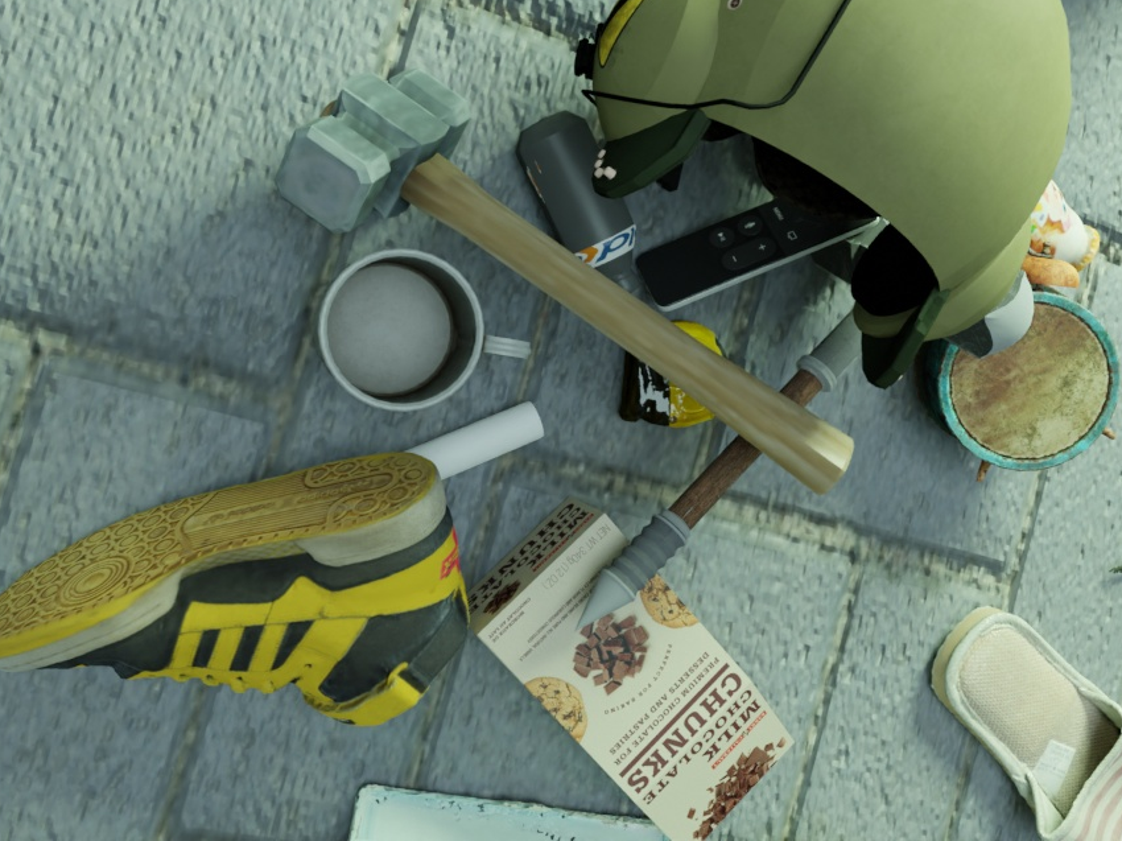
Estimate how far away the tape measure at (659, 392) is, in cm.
73.3
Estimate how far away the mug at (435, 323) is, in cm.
66.0
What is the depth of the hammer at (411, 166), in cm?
63.2
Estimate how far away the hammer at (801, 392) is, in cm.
69.2
